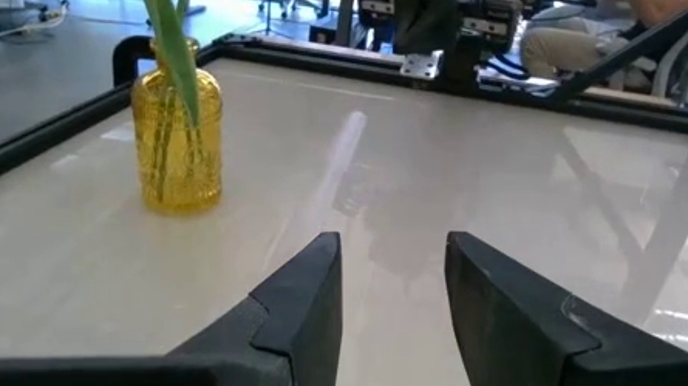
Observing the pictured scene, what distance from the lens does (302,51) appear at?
788mm

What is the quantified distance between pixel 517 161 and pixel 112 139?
418mm

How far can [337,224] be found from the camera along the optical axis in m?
0.401

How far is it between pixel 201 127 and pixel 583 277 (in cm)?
30.4

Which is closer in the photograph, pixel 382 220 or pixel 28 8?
pixel 382 220

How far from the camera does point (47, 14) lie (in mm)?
3541

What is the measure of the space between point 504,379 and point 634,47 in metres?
0.720

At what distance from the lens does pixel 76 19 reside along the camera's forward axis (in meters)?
3.795

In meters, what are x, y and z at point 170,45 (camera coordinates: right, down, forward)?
(-0.109, -0.093, 0.310)

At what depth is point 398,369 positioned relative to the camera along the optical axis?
0.927ft

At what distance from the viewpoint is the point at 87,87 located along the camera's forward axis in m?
2.674

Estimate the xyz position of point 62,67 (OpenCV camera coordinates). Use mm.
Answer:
(-1643, -737, 2883)

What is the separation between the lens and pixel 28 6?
11.152 ft

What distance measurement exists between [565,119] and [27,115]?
2.406 meters

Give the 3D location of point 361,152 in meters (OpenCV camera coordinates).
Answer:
(0.018, -0.043, 0.525)

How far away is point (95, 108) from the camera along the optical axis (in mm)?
512

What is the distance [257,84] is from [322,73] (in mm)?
116

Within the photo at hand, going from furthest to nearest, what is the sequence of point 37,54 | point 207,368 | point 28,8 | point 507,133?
point 28,8 > point 37,54 > point 507,133 > point 207,368

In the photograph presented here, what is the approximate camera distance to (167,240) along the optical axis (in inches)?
14.10

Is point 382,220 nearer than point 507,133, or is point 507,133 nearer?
point 382,220

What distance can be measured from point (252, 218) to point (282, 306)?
330 millimetres

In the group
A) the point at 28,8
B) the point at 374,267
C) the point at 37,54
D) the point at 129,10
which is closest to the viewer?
the point at 374,267

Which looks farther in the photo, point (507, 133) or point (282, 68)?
point (282, 68)
